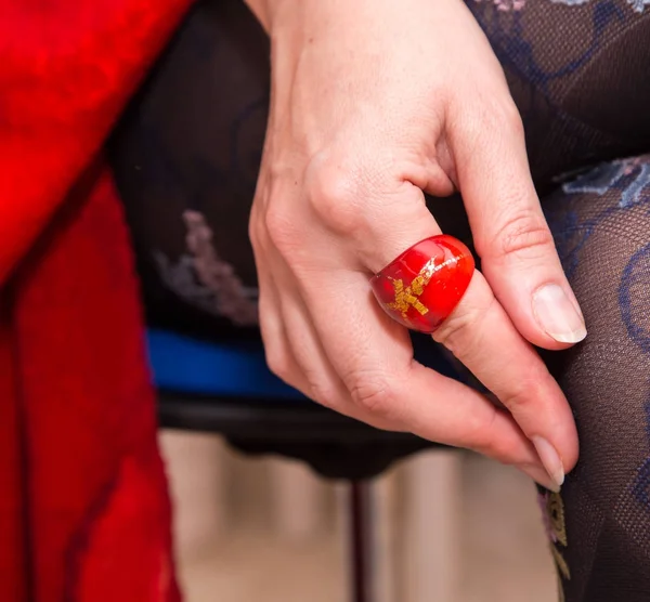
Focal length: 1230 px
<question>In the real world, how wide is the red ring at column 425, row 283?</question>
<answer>About 1.0 inches, judging by the image.</answer>
